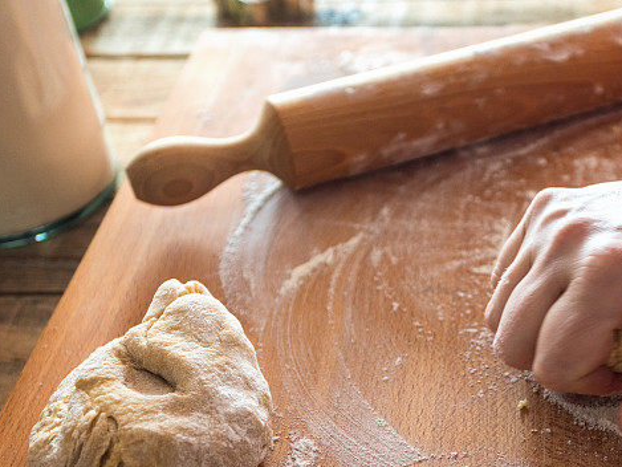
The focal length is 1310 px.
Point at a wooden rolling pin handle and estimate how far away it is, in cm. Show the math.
Location: (206, 162)
Endpoints: (130, 182), (284, 138)
Span in pixels = √((284 − 130)² + (182 − 138)²) = 160 px
True span ≈ 8.0 cm
Depth = focal length × true span / span in pixels = 1310 × 8.0 / 160 = 65.5 cm
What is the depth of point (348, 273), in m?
0.630
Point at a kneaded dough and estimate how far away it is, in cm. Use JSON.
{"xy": [157, 415], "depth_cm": 51.1}
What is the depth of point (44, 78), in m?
0.638
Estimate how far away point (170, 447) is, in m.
0.504
